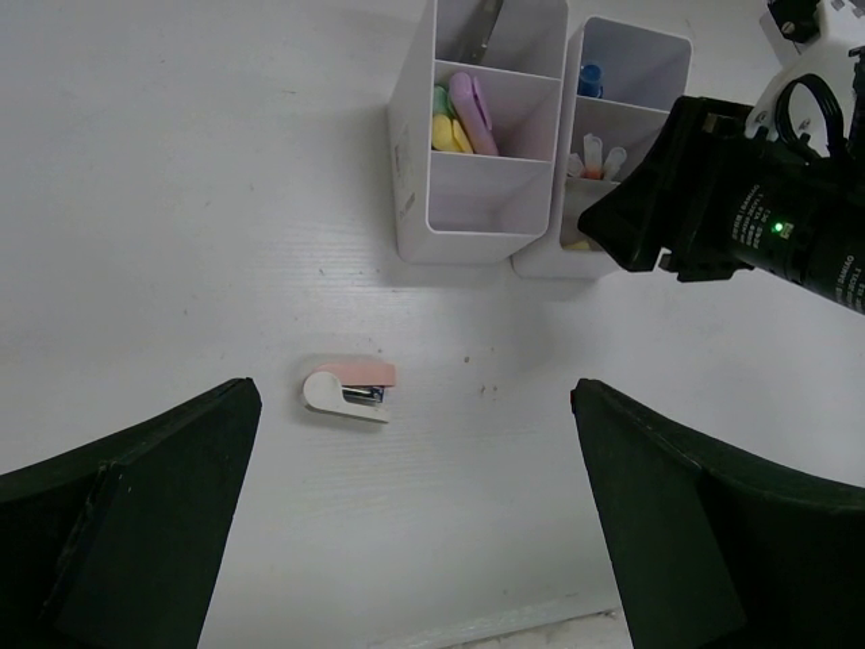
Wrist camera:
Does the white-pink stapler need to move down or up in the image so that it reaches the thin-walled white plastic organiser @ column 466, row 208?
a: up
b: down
a
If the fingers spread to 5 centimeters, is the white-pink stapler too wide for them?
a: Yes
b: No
b
